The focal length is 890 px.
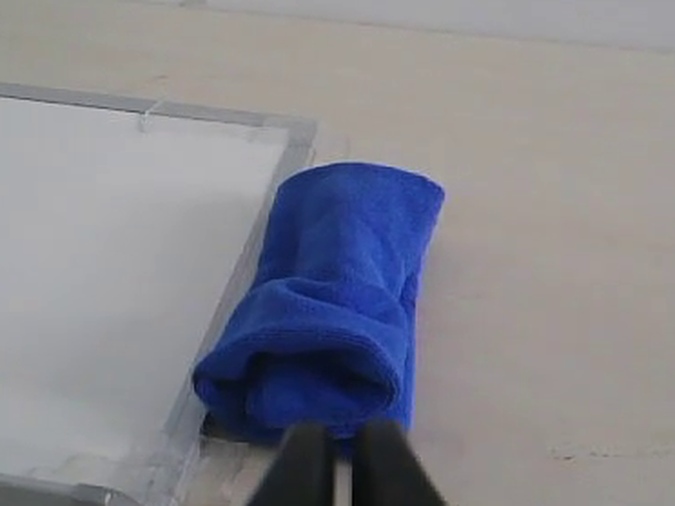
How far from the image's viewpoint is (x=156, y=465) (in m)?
0.334

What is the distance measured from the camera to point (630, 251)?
0.450 meters

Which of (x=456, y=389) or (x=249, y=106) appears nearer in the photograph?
(x=456, y=389)

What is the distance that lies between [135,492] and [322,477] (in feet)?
0.753

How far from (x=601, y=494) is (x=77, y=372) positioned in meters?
0.212

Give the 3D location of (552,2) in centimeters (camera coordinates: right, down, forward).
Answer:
(15.4, -17.9, 63.7)

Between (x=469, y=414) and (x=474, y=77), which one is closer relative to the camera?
(x=469, y=414)

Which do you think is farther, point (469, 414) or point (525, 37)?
point (525, 37)

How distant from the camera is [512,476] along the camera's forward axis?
0.335m

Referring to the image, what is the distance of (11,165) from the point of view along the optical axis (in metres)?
0.496

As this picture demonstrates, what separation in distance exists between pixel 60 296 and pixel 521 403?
0.686 feet

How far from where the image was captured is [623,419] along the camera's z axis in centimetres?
35.9

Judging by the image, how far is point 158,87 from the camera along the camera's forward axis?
580 millimetres

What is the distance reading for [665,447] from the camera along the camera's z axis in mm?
348

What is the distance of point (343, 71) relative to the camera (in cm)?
60.9

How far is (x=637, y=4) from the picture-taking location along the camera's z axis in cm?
62.7

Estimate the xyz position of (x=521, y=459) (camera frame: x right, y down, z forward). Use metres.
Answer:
(0.070, 0.079, 0.341)

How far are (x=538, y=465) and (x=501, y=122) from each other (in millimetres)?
272

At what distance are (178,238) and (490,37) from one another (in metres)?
0.328

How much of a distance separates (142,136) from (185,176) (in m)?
0.052

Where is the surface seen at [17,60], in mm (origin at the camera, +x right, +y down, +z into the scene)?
(-213, -128, 602)
